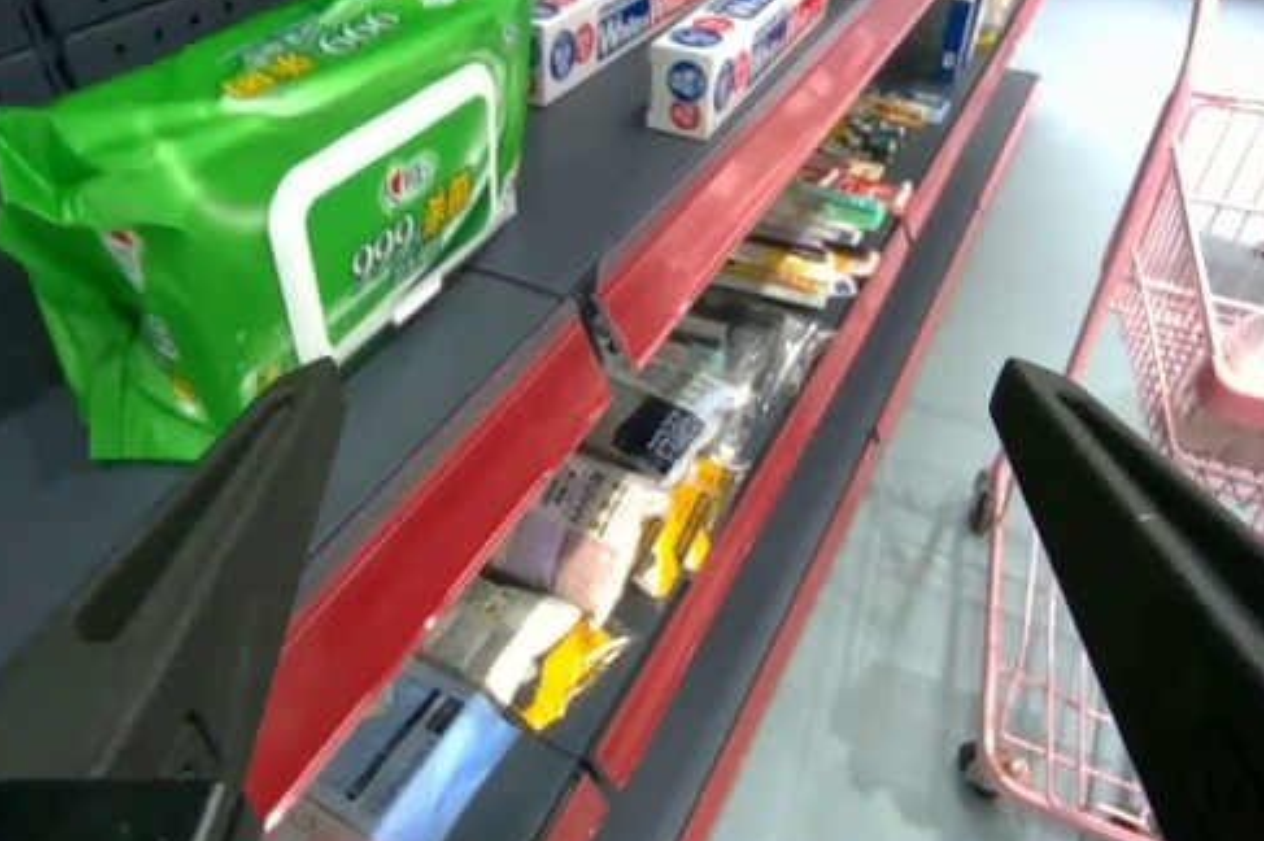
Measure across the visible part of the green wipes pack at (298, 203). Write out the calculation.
Physical size ≈ 18.4 cm
Edges: (39, 306), (522, 115)
Size in pixels = √((522 - 39)² + (306 - 115)²) = 519 px
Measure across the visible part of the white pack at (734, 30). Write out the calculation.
Physical size ≈ 5.2 cm
Edges: (706, 4), (771, 66)
Size in pixels = √((771 - 706)² + (66 - 4)²) = 90 px
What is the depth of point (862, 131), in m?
1.301
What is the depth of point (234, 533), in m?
0.092
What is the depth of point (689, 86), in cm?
42.5
